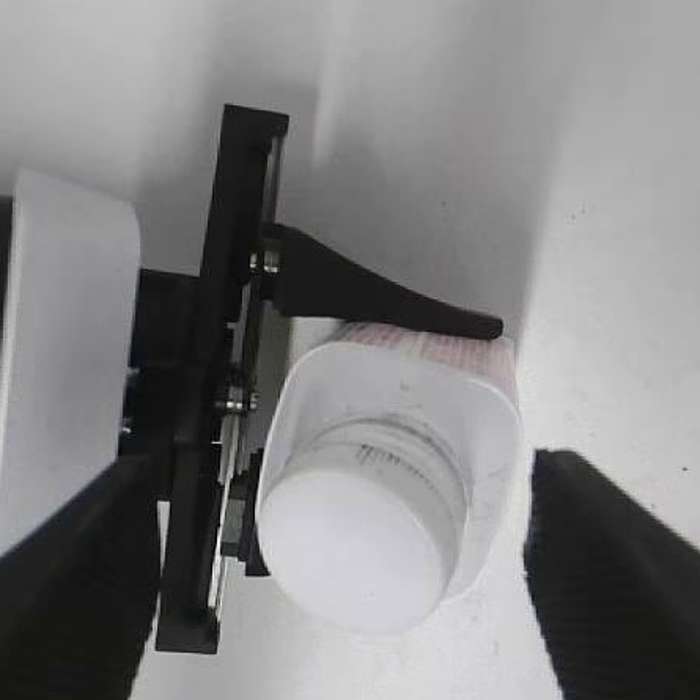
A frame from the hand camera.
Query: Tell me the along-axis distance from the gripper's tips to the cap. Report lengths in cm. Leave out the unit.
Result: 1.6
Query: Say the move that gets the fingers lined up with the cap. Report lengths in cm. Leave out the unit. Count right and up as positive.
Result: (0.4, -2.0)
